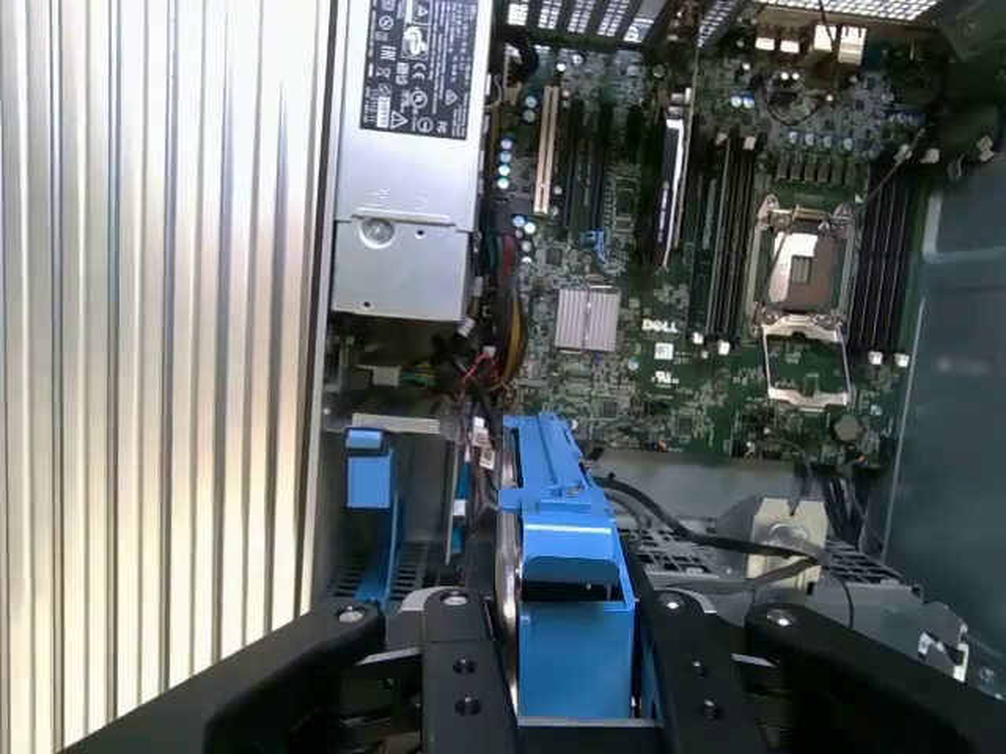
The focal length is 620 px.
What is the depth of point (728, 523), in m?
0.419
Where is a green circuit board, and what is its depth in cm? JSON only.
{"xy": [665, 391], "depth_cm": 46.1}
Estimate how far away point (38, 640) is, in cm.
48.2
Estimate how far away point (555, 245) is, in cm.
44.6
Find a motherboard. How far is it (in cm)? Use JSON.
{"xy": [714, 211], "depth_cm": 44.3}
